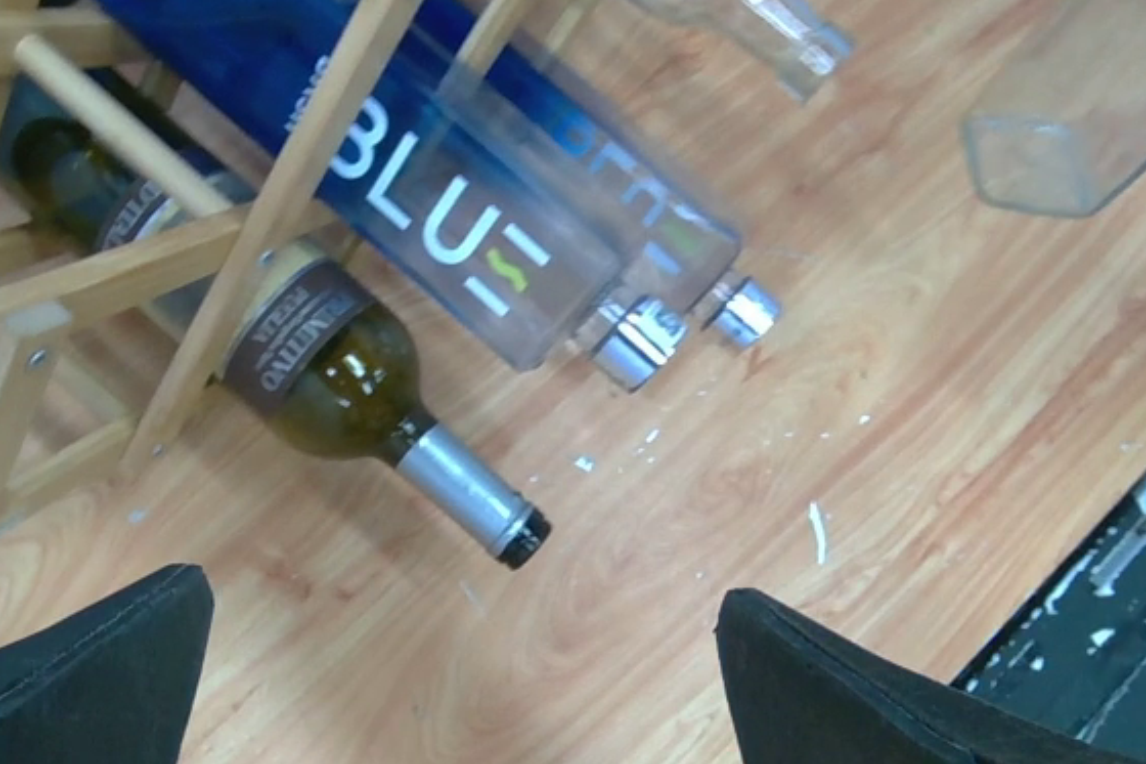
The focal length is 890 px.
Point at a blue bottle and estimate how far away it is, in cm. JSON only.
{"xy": [559, 248], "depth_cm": 30.7}
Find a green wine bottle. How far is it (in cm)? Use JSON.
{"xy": [318, 369], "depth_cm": 35.4}
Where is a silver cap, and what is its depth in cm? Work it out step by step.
Position in the image: (739, 308)
Edge pixels: (712, 288), (764, 334)
Apparent size = sqrt((764 - 712)^2 + (334 - 288)^2) = 69 px
Real size ≈ 3.2 cm
Distance from the camera = focal length * real size / apparent size = 890 * 3.2 / 69 = 41.3 cm
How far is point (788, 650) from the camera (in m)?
0.115
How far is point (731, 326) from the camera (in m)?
0.410
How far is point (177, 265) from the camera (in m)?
0.276
